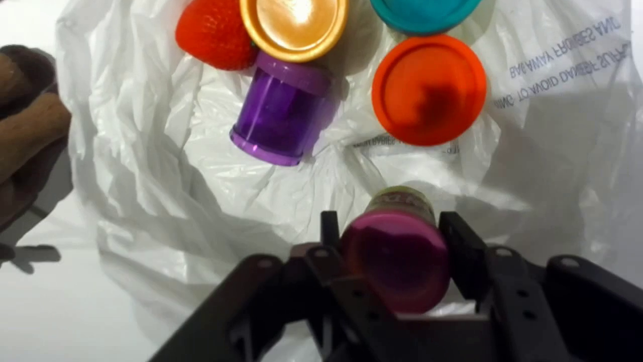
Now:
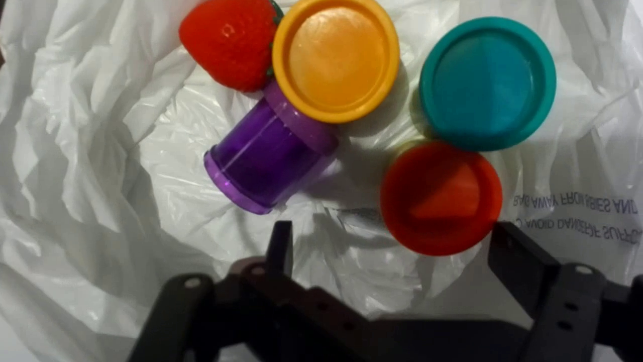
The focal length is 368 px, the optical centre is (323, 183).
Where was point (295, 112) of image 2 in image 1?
[284, 67]
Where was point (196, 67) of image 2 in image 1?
[202, 67]
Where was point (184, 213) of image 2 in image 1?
[236, 193]
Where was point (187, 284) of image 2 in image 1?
on the gripper
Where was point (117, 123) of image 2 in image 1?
[161, 136]
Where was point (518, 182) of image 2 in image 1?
[507, 53]
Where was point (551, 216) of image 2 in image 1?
[551, 72]
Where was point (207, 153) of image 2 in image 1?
[231, 130]
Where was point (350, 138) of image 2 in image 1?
[347, 77]
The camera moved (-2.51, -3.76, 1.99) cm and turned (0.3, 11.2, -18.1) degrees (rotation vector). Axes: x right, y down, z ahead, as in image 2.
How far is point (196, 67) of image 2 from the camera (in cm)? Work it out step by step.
Same point in image 1: (202, 67)
Lens distortion: small
Corrected for the turn = (202, 67) rotated by (-0.3, -11.2, 18.1) degrees = (164, 14)
Disparity in y = 14 − 67 = -53 px
Pixels from centre = 14 − 183 = -169 px
Depth = (focal length × move down − pixels from centre × move ahead) / disparity = (368 × (-3.76) − (-169) × 1.99) / (-53) = (-1383.68 − (-336.31)) / (-53) = -1047.37 / (-53) = 19.8 cm
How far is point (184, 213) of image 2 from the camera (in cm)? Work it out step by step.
Same point in image 1: (236, 193)
Lens distortion: small
Corrected for the turn = (236, 193) rotated by (-0.3, -11.2, 18.1) degrees = (158, 154)
Disparity in y = 154 − 213 = -59 px
Pixels from centre = 154 − 183 = -29 px
Depth = (focal length × move down − pixels from centre × move ahead) / disparity = (368 × (-3.76) − (-29) × 1.99) / (-59) = (-1383.68 − (-57.71)) / (-59) = -1325.97 / (-59) = 22.5 cm
